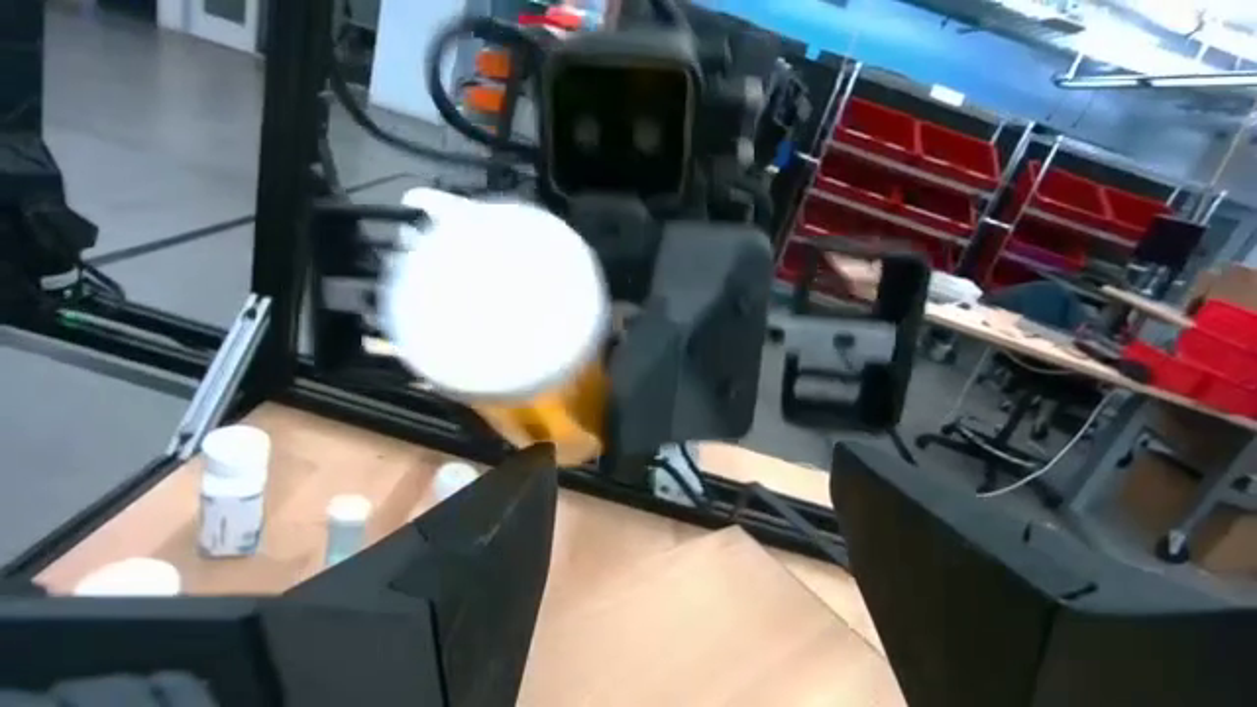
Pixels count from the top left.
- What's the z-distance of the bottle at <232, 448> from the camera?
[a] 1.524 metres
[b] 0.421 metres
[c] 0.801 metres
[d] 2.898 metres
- b
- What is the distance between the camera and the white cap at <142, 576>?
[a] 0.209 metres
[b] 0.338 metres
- b
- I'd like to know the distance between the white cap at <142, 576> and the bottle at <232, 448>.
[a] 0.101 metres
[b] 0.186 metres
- a
